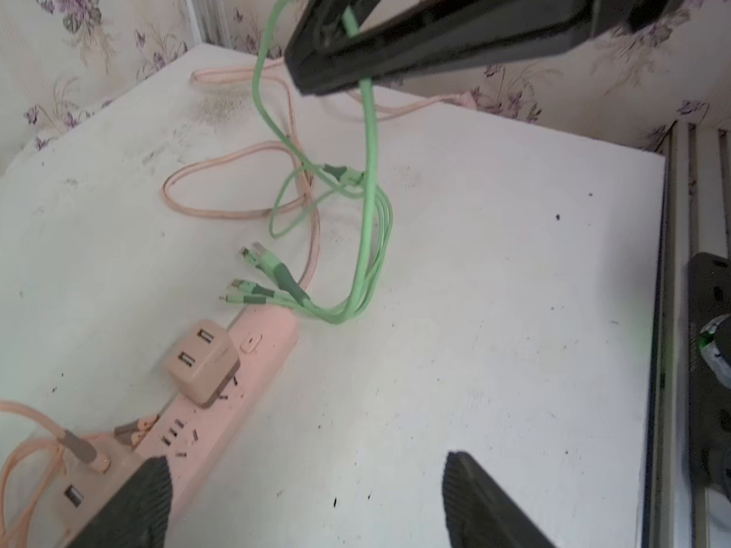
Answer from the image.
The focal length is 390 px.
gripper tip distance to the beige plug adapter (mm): 169
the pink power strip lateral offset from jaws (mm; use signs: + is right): -81
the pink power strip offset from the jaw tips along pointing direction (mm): 124
